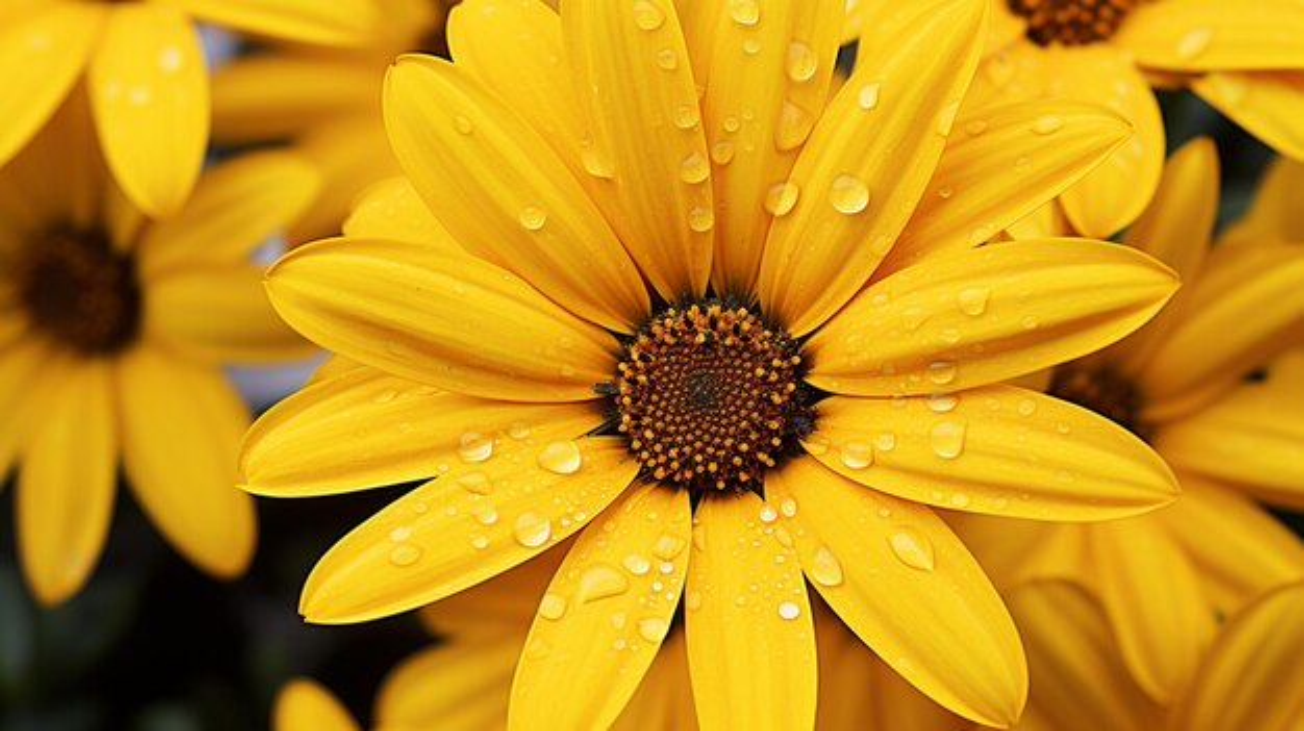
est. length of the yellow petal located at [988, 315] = 1in
